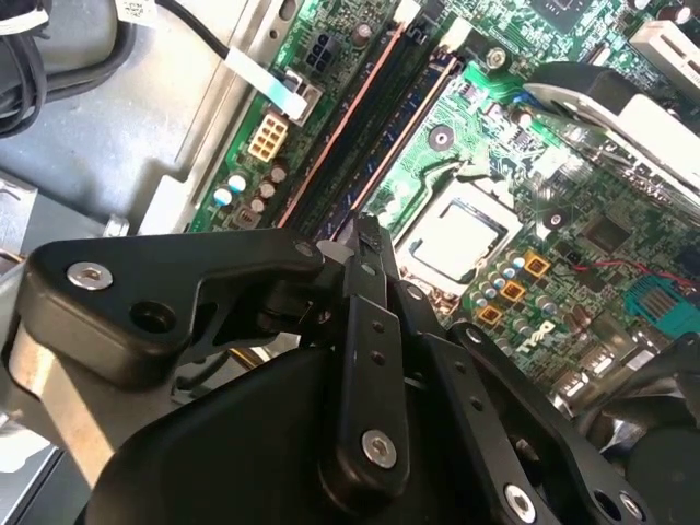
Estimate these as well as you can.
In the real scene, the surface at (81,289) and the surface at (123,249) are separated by 0.6 inches, point to point.
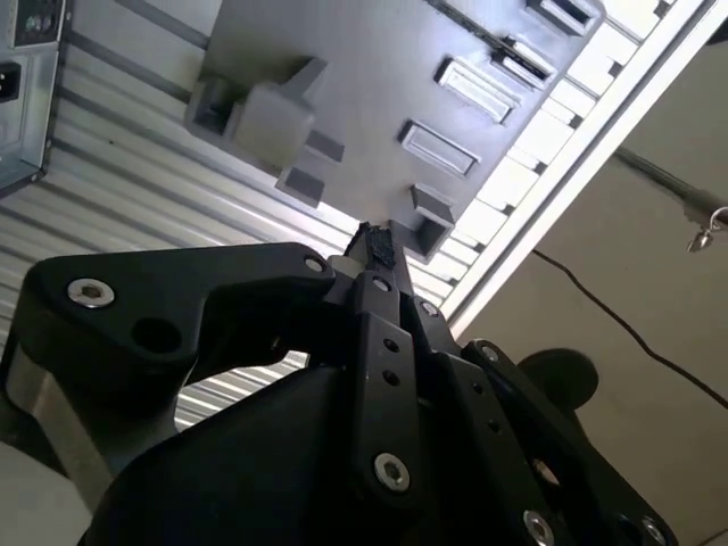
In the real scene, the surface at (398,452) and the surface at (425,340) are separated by 1.7 inches, point to point.
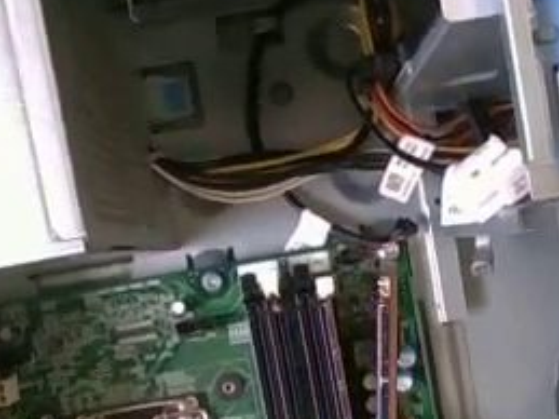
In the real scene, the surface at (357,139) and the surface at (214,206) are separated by 2.5 inches, point to point.
